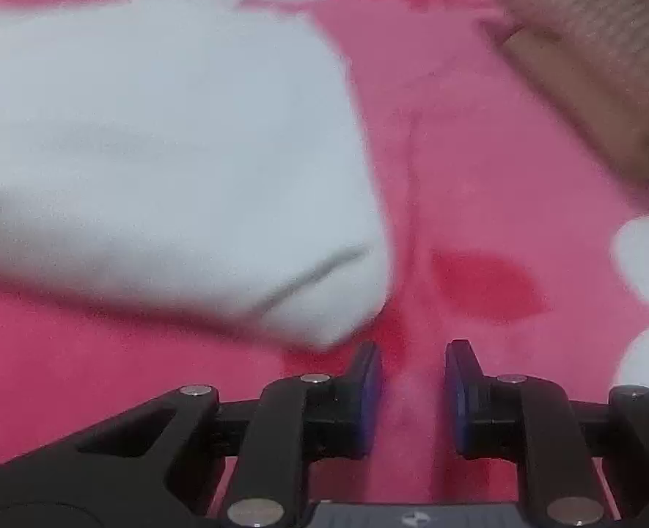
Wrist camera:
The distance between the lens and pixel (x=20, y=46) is 27.8 centimeters.
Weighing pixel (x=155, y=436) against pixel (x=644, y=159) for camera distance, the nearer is pixel (x=155, y=436).
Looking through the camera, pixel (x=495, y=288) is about 20.7 centimeters away.
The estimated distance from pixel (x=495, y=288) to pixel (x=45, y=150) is 18.8 centimeters.
